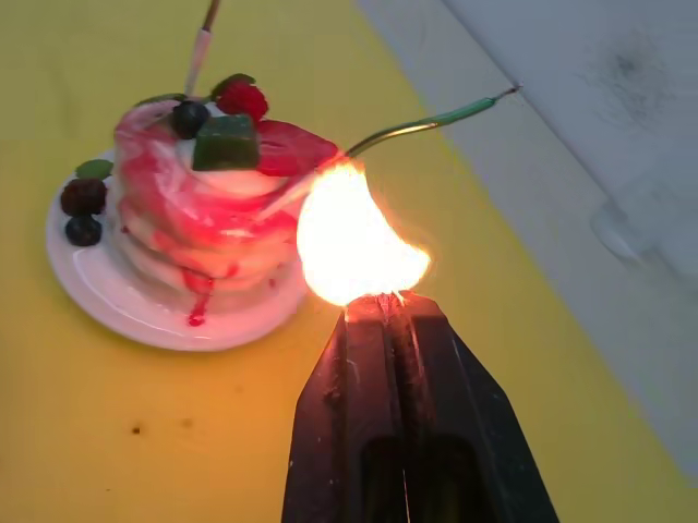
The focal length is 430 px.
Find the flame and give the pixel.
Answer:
[352,244]

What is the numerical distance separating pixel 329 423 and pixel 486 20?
28.73 inches

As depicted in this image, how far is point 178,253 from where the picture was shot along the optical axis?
158 mm

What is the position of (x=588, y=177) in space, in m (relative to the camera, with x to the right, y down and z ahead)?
(0.315, -0.108, 0.542)

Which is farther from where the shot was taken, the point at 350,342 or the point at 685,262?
the point at 685,262

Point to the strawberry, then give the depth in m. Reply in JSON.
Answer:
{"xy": [285, 148], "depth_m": 0.162}

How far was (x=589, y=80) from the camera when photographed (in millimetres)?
539

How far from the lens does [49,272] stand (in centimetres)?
17.9

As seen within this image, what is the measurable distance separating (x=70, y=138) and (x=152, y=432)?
0.516 feet

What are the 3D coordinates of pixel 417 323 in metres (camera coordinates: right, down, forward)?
(0.013, 0.012, 0.078)

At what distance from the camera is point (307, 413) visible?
65 mm

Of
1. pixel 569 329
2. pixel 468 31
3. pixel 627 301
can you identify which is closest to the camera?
pixel 569 329

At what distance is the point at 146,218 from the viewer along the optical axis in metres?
0.156

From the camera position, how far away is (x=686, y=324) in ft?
1.416

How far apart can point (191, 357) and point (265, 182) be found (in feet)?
0.279

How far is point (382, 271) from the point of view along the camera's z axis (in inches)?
3.83

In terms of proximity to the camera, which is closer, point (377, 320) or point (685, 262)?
point (377, 320)

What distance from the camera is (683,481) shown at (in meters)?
0.275

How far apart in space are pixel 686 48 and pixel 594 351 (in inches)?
15.23
